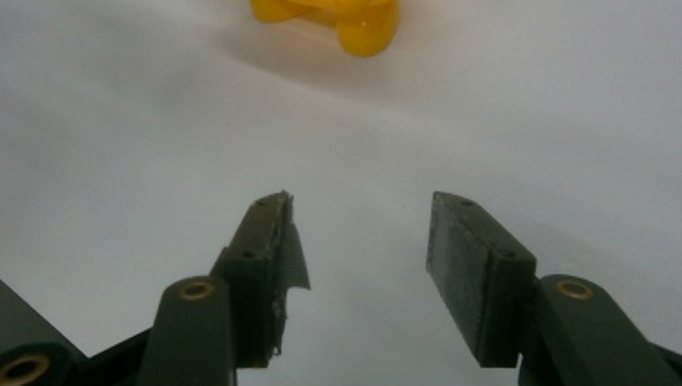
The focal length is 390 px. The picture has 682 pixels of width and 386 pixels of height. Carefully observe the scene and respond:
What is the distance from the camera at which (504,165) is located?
0.559 ft

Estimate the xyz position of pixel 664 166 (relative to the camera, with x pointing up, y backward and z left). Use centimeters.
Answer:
(1.0, -16.0, -12.8)

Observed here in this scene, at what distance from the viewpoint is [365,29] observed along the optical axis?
19.9cm

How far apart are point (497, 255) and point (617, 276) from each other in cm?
10.6

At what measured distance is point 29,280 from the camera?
184 millimetres

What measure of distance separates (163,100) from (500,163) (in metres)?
0.178

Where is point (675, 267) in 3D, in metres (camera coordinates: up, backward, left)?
(-0.027, -0.145, -0.120)

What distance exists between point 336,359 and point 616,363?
112mm

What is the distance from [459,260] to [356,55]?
15.0 centimetres

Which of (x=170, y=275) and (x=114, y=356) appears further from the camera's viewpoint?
(x=170, y=275)

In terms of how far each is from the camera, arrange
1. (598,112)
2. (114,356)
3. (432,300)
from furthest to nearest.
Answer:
(598,112)
(432,300)
(114,356)

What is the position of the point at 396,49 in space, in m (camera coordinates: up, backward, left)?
(0.074, -0.204, -0.028)

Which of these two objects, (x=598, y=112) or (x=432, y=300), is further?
(x=598, y=112)

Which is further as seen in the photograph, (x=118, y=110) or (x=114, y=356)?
(x=118, y=110)

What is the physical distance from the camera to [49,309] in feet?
0.577

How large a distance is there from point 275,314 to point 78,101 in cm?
22.0

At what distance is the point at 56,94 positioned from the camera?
0.757ft

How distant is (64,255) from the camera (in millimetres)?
186

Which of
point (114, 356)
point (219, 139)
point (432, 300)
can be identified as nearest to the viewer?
point (114, 356)

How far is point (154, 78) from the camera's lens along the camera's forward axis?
223mm

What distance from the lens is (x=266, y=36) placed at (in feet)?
0.727

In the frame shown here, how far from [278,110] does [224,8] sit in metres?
0.088

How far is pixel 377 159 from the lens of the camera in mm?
180
